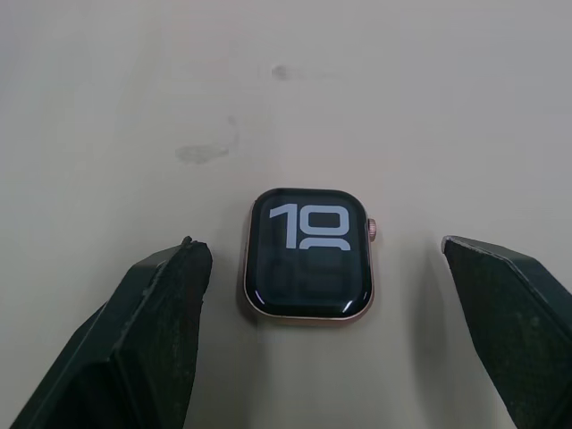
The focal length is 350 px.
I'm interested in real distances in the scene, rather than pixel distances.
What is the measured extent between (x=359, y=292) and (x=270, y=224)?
31mm

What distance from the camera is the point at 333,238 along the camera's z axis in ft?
0.327

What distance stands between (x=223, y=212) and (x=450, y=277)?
0.232 feet

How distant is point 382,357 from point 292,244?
3.8 centimetres

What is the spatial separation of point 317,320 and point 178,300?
0.037m

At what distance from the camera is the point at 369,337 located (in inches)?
3.71

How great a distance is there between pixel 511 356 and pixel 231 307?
0.214 feet

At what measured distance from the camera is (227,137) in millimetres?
128

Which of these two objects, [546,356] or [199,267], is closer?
[546,356]

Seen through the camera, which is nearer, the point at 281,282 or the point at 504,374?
the point at 504,374

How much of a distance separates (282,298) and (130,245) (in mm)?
48

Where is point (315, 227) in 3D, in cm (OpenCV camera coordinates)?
(0.9, 0.4, 10.1)

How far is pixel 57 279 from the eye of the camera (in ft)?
0.319

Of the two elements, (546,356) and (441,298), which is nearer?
(546,356)

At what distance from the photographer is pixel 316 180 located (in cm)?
11.7

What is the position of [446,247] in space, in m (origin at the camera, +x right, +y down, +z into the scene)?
(0.046, 0.009, 0.101)

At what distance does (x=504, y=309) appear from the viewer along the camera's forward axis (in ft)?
0.234

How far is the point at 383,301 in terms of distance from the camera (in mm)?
98

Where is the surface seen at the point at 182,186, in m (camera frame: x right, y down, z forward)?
(-0.033, -0.009, 0.115)

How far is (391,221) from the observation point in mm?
109

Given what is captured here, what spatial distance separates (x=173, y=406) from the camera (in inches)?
2.68
